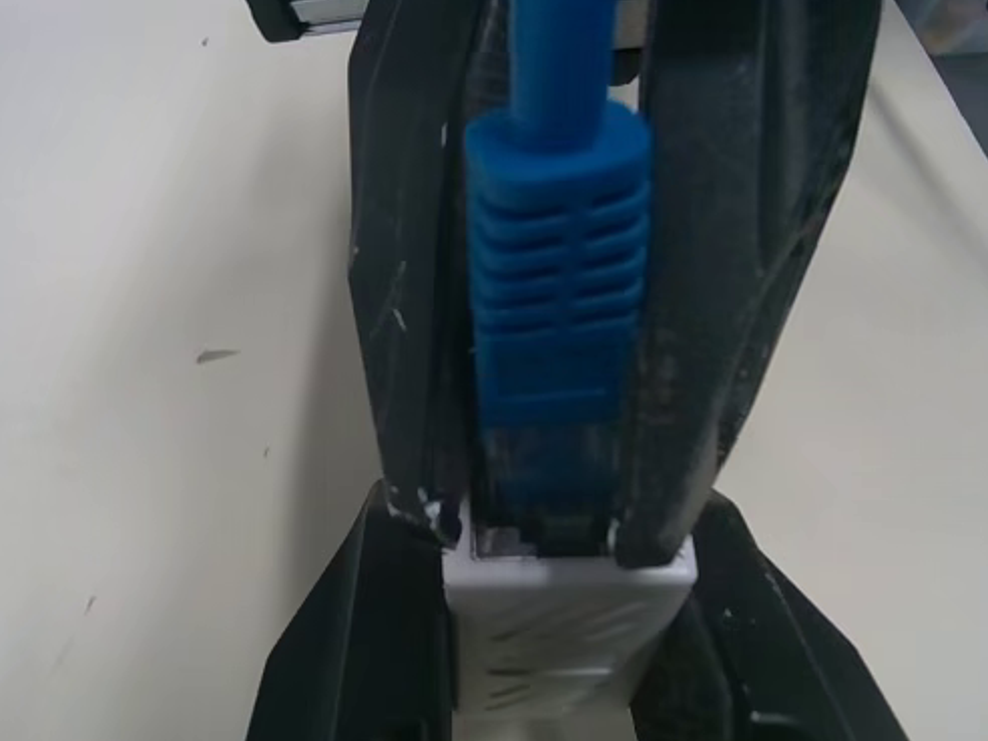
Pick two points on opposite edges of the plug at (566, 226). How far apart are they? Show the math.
Physical size: about 1.3 cm
Opposite edges: (466, 226), (649, 226)
Size in the image = 649 - 466 = 183 px
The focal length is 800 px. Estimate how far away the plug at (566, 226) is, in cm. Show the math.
Depth = focal length * physical size / size in the image = 800 * 1.3 / 183 = 5.7 cm
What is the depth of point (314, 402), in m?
0.138
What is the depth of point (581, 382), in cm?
5.9
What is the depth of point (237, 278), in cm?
15.7
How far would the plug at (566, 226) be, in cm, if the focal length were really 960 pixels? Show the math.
Depth = focal length * physical size / size in the image = 960 * 1.3 / 183 = 6.8 cm
